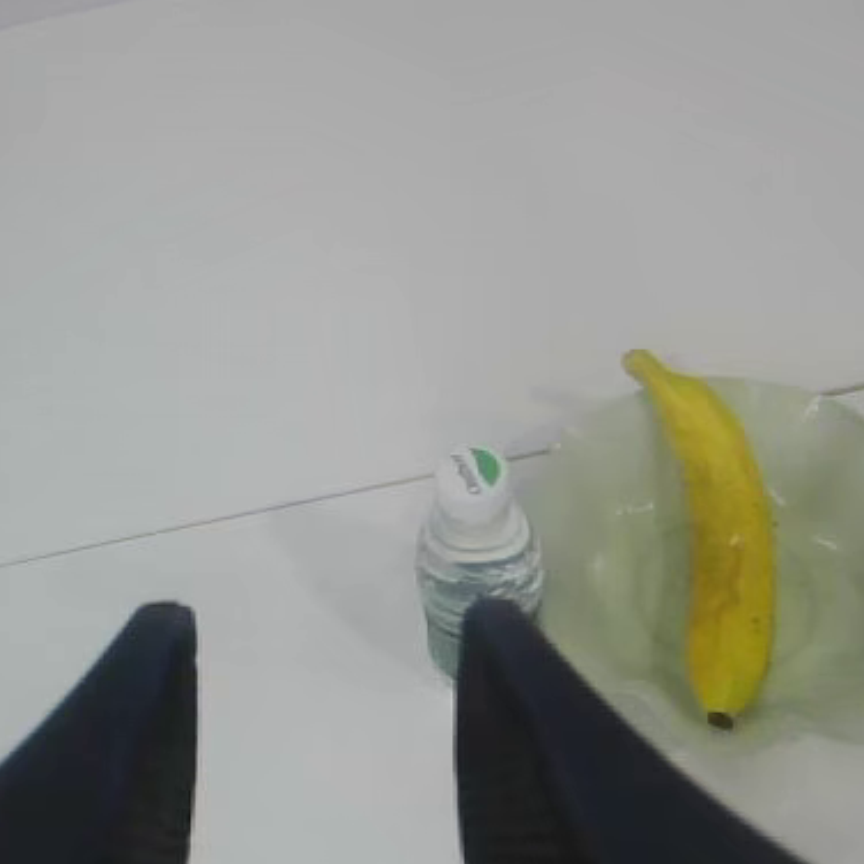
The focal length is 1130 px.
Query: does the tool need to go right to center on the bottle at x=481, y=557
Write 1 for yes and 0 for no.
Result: 1
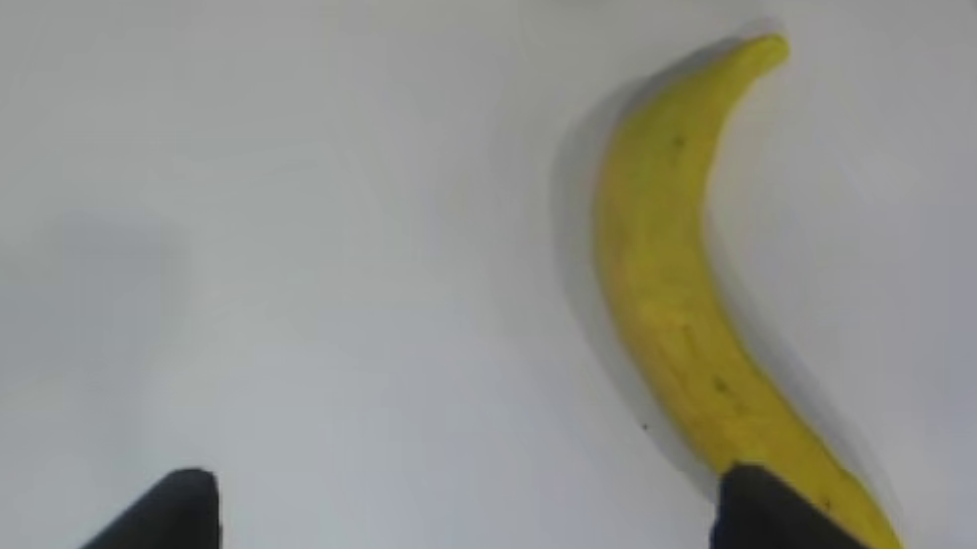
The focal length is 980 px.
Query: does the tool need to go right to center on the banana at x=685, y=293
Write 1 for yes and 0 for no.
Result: 1
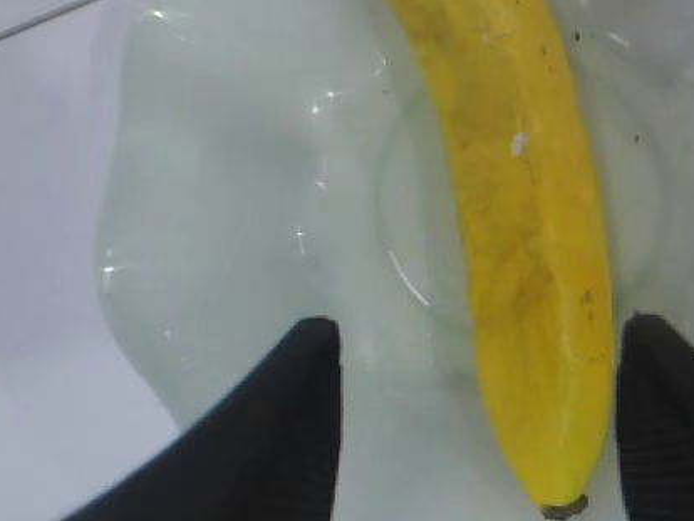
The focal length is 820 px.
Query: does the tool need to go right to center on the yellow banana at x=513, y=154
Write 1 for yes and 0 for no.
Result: 1
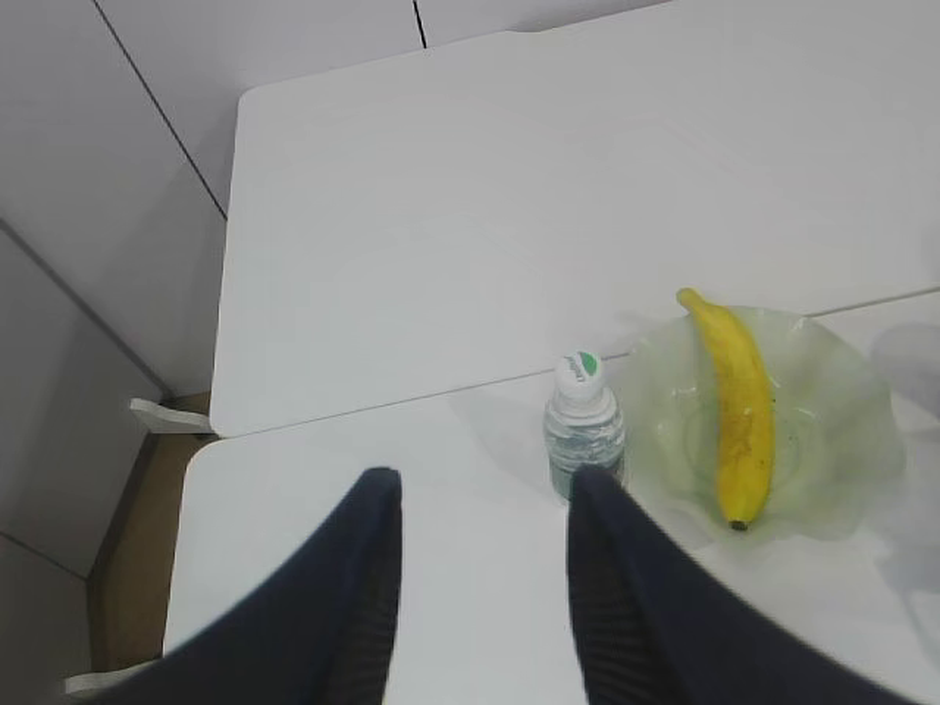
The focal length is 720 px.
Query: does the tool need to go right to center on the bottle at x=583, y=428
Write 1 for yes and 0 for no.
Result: 1
